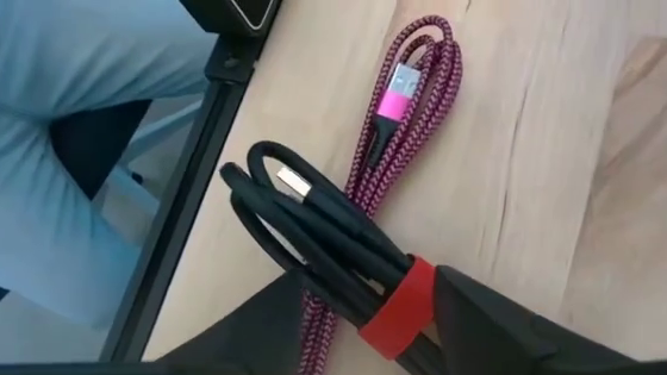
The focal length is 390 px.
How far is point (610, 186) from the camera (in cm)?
13.5
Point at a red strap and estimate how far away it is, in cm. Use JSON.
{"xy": [403, 317], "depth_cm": 11.1}
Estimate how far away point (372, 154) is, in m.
0.146
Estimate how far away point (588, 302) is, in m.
0.128
